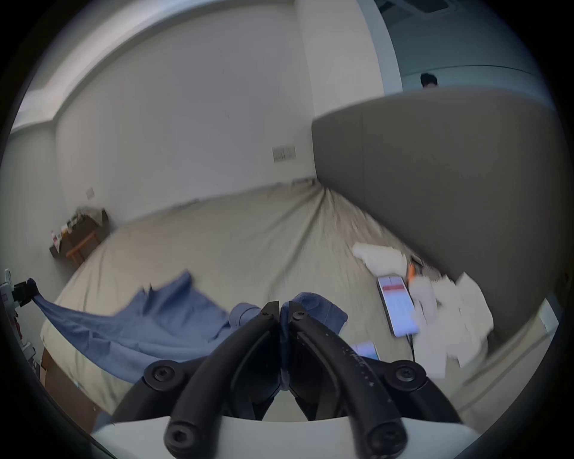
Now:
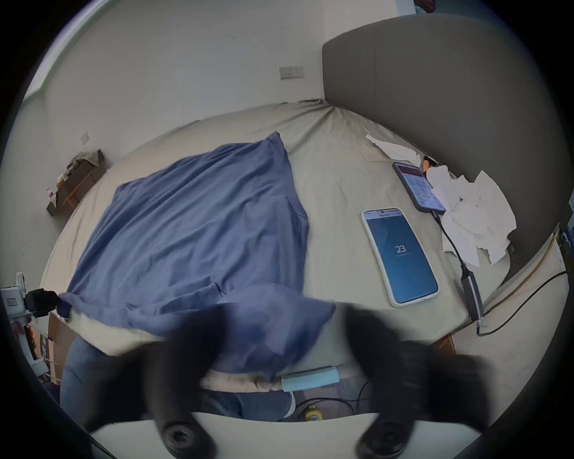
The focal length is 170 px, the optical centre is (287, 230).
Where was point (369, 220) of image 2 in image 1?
hidden
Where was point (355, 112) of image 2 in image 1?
[345, 198]
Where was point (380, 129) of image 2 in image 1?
[369, 224]
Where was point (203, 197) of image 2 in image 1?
[209, 328]
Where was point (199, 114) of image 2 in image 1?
[199, 193]
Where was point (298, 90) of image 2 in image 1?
[291, 171]
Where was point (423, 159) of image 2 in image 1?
[409, 261]
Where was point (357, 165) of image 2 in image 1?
[342, 293]
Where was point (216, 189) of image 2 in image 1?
[219, 320]
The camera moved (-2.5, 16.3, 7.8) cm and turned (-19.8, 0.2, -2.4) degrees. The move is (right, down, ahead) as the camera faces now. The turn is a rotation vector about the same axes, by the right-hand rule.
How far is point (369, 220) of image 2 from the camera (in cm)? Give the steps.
In image 1: hidden, so can't triangulate
Depth by eye ≈ 23.4 cm
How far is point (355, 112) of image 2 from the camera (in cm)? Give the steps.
In image 1: (345, 198)
Lens distortion: too large to triangulate
Depth by eye ≈ 71.3 cm
